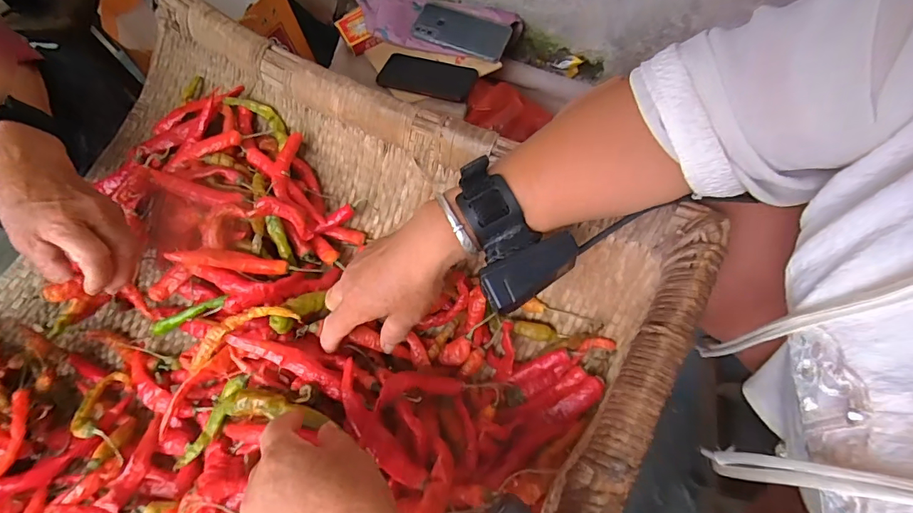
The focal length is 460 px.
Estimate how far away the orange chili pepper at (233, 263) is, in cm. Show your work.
Opposite edges: (164, 254), (289, 267)
Actual size across the view ≈ 11.1 cm
Size in the image = √((289 - 164)² + (267 - 254)²) = 126 px
Distance = focal length · actual size / size in the image = 460 · 11.1 / 126 = 40.5 cm
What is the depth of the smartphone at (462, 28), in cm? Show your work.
Opposite edges: (416, 18), (506, 47)
Actual size across the view ≈ 16.4 cm
Size in the image = √((506 - 416)² + (47 - 18)²) = 95 px
Distance = focal length · actual size / size in the image = 460 · 16.4 / 95 = 79.4 cm
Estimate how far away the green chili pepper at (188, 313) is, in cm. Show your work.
Opposite edges: (151, 332), (226, 299)
Actual size across the view ≈ 7.4 cm
Size in the image = √((226 - 151)² + (332 - 299)²) = 82 px
Distance = focal length · actual size / size in the image = 460 · 7.4 / 82 = 41.5 cm
